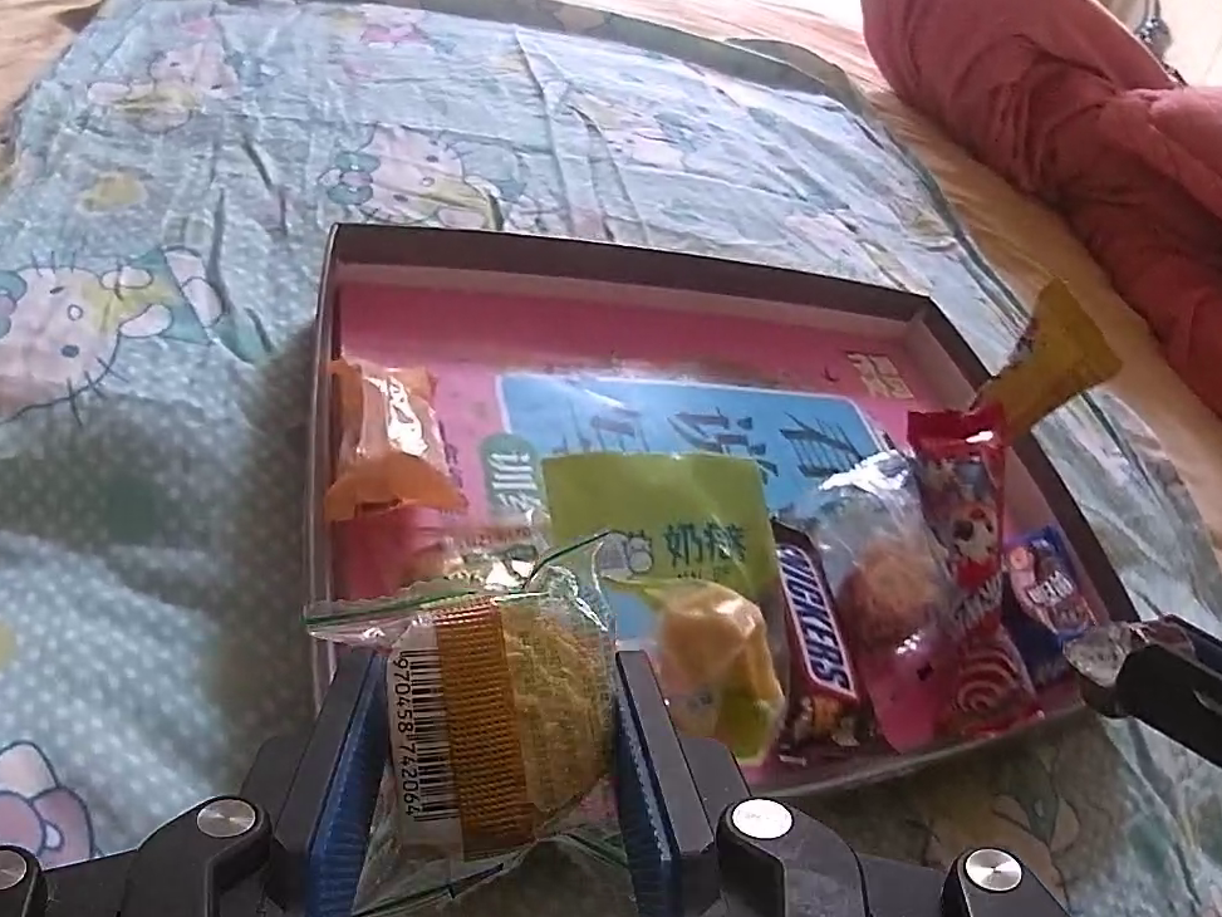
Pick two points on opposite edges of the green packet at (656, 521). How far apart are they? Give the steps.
Actual span ≈ 3.8 cm
Edges: (654, 452), (659, 585)
Span in pixels = √((659 − 654)² + (585 − 452)²) = 133 px
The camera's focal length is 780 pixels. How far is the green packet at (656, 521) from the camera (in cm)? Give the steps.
Distance = focal length × actual span / span in pixels = 780 × 3.8 / 133 = 22.3 cm
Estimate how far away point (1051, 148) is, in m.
0.633
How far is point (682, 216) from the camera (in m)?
0.412
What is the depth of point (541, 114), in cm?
45.4
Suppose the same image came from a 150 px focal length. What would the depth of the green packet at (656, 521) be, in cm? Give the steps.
Distance = focal length × actual span / span in pixels = 150 × 3.8 / 133 = 4.3 cm
